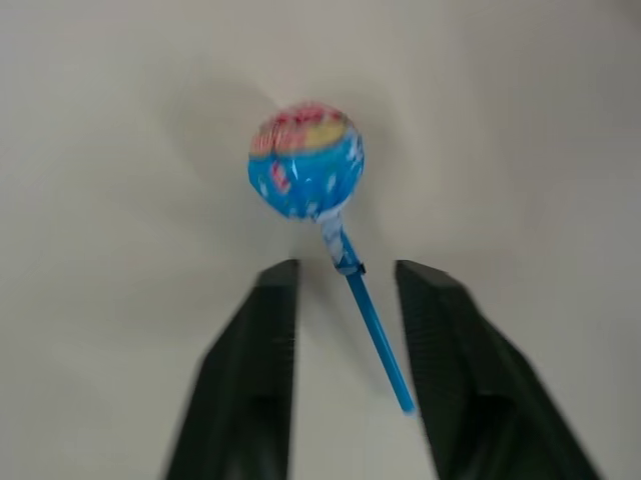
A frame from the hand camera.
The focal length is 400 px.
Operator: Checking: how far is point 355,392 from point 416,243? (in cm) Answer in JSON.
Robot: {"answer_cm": 4.2}
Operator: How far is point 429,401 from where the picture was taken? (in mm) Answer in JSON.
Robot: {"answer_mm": 75}
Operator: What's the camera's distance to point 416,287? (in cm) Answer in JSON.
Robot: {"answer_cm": 8.3}
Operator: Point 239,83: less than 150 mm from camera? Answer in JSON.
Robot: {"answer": true}
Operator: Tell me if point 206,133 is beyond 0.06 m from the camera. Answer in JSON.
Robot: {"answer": true}
